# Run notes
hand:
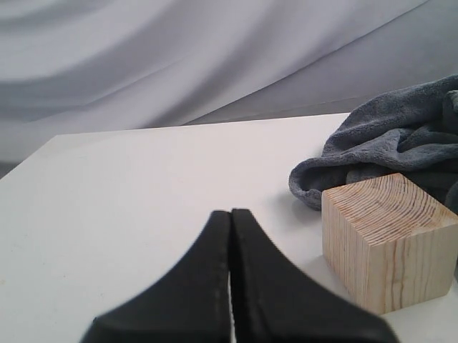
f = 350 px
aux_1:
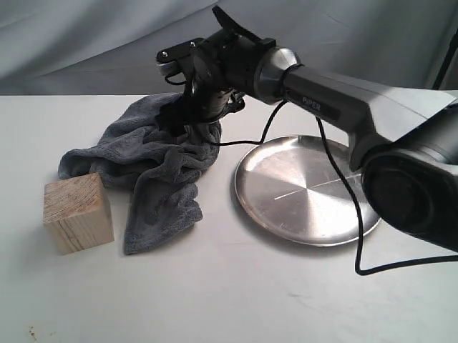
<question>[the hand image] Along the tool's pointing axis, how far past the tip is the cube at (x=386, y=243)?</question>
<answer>~109 mm</answer>
